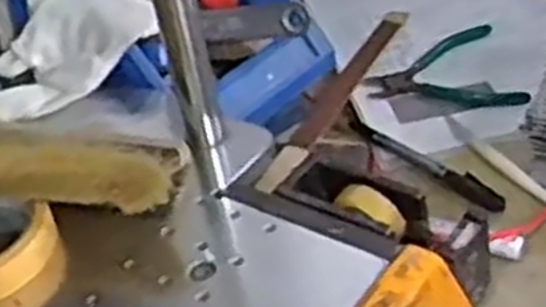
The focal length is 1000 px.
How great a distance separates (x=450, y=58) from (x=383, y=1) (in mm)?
90

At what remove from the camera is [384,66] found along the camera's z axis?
810mm

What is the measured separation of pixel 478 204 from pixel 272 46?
0.197 metres

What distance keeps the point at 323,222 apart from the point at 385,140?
16.9 centimetres

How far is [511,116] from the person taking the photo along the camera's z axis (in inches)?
27.70

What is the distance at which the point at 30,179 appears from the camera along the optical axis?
22.11 inches

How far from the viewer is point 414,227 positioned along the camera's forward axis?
59.3 cm

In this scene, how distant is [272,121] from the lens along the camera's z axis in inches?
29.80

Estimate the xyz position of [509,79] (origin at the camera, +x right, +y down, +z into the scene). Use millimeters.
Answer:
(186, -58, 771)

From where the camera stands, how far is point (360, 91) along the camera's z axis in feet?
2.558

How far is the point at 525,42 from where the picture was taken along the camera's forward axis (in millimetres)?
794

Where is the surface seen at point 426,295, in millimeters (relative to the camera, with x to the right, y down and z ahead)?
(81, 75, 518)

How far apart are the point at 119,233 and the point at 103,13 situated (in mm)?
183

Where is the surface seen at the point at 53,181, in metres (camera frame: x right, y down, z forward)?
(-0.119, 0.015, 0.559)

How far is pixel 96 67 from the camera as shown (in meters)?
0.674

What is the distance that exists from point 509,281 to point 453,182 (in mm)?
96

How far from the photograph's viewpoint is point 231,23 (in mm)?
735
